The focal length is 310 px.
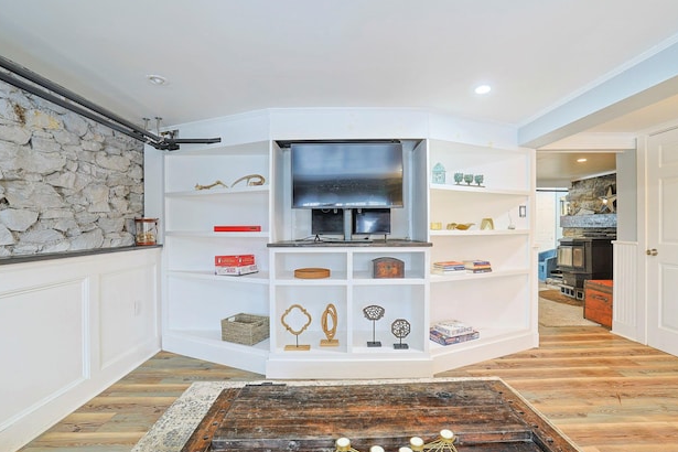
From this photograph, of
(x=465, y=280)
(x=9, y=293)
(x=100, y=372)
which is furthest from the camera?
(x=465, y=280)

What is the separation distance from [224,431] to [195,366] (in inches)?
74.8

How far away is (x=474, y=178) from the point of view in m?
3.08

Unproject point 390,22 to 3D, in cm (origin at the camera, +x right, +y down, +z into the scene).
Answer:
(26, -102, 155)

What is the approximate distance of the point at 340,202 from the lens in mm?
2778

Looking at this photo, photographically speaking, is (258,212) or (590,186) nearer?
(258,212)

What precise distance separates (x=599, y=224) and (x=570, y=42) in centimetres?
523

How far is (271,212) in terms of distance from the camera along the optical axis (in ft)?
8.94

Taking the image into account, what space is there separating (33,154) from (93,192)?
1.68 ft

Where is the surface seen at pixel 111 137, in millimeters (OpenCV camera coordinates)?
(-2048, -800, 2804)

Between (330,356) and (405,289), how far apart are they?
98 centimetres

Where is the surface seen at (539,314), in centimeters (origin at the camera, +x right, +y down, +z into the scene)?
(291, 129, 446)

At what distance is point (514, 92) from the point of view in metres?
2.35

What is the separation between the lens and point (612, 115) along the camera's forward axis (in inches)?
88.7

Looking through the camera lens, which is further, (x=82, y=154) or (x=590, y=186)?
(x=590, y=186)

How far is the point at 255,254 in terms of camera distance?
3.26 metres

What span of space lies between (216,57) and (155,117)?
1.36 m

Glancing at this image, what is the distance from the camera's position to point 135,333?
112 inches

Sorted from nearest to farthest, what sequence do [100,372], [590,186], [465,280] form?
[100,372]
[465,280]
[590,186]

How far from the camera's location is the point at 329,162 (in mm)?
2773

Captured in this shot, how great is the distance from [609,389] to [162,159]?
4445mm

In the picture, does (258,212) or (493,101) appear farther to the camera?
(258,212)

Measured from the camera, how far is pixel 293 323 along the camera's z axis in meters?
3.09
